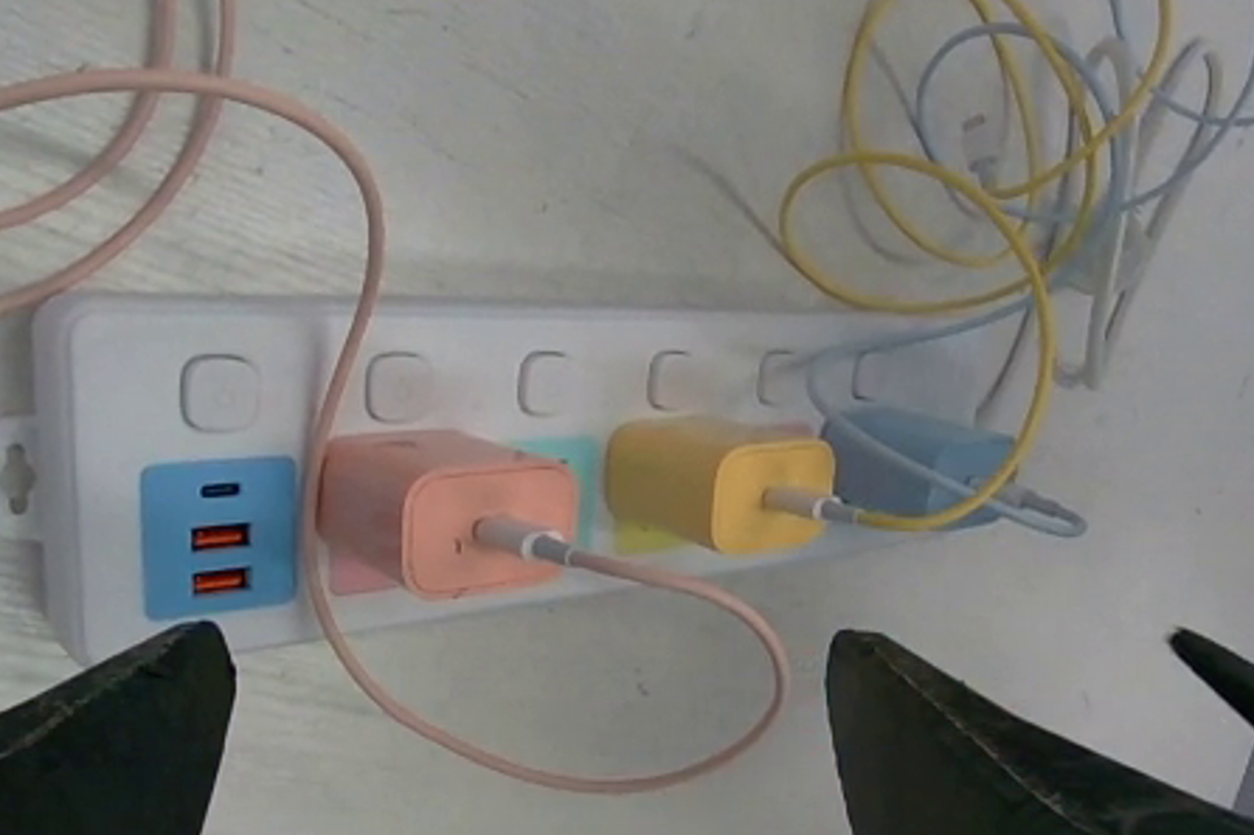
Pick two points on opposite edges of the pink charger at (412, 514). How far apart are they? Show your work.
Real size ≈ 5.7 cm
Endpoints: (319, 514), (574, 514)
Size in the image = 574 - 319 = 255 px
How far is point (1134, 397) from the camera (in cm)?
51.1
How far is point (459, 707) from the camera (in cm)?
32.4
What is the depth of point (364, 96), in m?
0.27
